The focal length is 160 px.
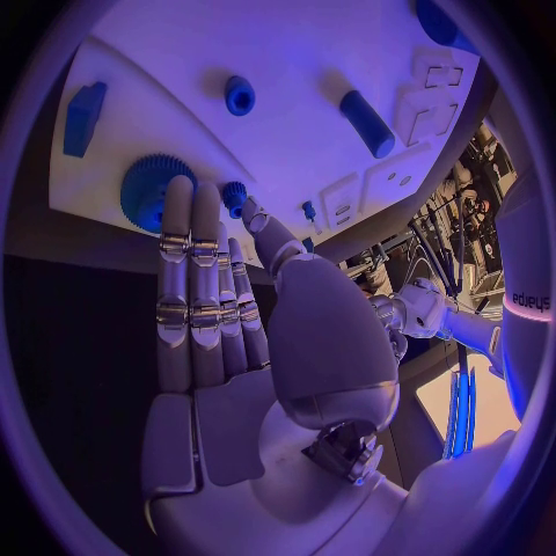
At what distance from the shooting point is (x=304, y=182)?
0.484ft

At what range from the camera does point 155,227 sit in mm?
97

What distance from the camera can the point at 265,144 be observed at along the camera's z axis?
0.091m

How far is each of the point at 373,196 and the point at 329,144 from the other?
14.7 centimetres

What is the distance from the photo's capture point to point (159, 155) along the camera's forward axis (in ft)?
0.236

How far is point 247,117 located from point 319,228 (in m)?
0.186

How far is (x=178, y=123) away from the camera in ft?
0.204

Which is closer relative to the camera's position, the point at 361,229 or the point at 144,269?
the point at 144,269

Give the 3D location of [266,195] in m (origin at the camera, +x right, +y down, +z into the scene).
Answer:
(-0.007, -0.067, 0.150)

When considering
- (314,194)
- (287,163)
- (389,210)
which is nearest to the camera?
(287,163)

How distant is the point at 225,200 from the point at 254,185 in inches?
1.17

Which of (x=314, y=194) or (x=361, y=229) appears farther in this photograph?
(x=361, y=229)

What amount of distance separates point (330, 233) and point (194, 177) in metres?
0.266

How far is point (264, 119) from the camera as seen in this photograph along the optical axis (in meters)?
0.075

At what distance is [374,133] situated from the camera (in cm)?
6.1

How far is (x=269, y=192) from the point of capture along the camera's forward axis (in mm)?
147

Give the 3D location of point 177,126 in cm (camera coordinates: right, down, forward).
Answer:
(-5.6, -7.0, 6.4)

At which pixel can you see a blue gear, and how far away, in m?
(148,191), 0.076 m
